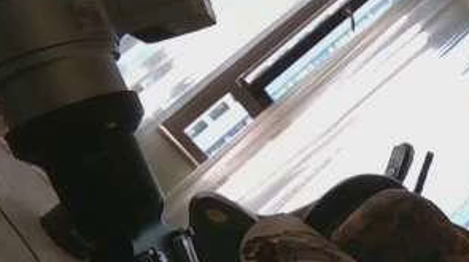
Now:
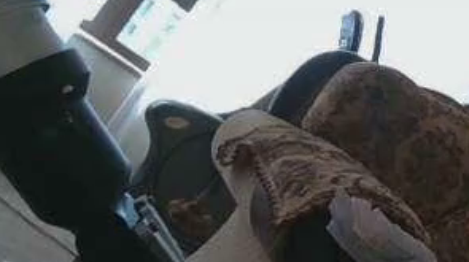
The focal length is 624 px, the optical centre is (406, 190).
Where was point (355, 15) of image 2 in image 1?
[406, 147]
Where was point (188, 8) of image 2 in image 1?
[255, 115]
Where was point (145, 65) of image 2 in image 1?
[202, 159]
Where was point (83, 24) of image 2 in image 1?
[157, 112]
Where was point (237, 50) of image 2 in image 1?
[291, 160]
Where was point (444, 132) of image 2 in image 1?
out of view
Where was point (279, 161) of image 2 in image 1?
out of view
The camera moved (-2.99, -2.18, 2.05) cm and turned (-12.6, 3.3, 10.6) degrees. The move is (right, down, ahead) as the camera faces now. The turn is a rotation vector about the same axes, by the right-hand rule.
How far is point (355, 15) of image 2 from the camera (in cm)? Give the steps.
In image 1: (406, 147)
Lens distortion: small
Corrected for the turn = (406, 147) rotated by (12.6, -3.3, -10.6) degrees = (348, 9)
Disparity in x = 348 - 355 = -7 px, too small to triangulate
Estimated depth ~ 259.6 cm
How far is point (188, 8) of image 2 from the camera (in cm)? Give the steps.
In image 1: (255, 115)
Lens distortion: small
Corrected for the turn = (255, 115) rotated by (12.6, -3.3, -10.6) degrees = (183, 3)
Disparity in x = 183 - 188 = -5 px, too small to triangulate
Estimated depth ~ 304.3 cm
